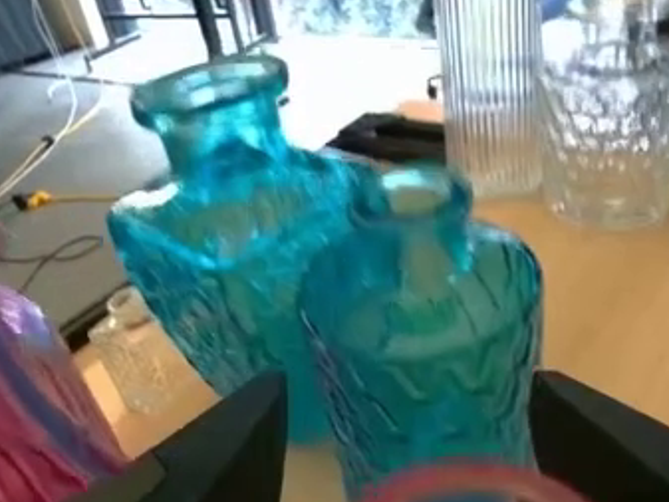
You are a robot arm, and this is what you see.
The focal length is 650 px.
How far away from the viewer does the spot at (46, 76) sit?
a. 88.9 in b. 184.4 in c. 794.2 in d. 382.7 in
b.
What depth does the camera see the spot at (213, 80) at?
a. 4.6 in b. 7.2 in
b.
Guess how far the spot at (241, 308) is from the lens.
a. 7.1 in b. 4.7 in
a.
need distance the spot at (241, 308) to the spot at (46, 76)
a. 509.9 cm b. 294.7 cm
a.
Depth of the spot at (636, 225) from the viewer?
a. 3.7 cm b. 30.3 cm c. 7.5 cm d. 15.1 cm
b.
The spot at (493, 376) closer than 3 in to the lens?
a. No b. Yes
a.
